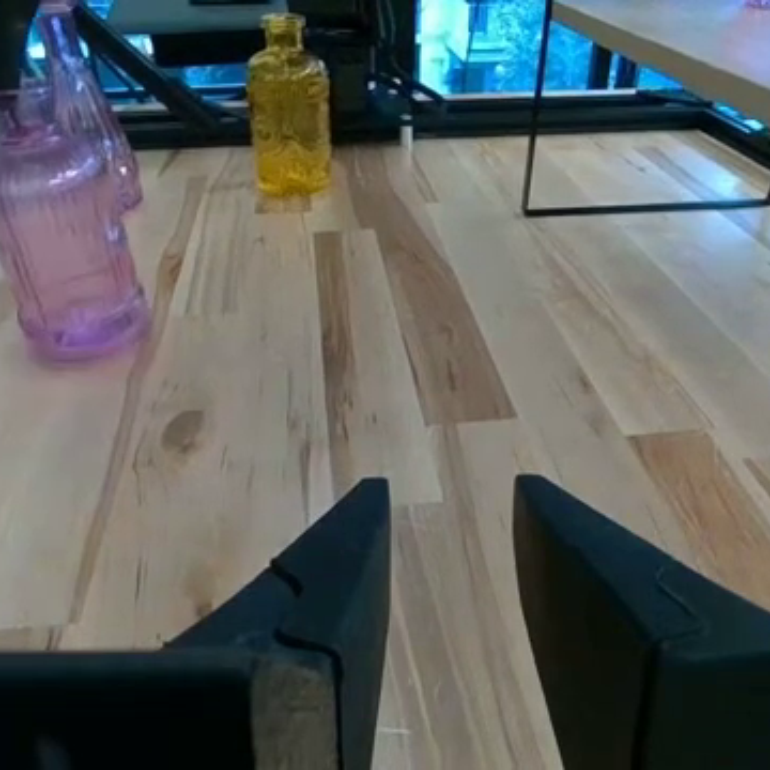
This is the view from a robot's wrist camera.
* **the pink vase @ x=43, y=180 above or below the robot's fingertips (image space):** above
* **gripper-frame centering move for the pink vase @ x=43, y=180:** 16.4 centimetres left, 3.4 centimetres up
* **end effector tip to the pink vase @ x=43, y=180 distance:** 28.0 centimetres
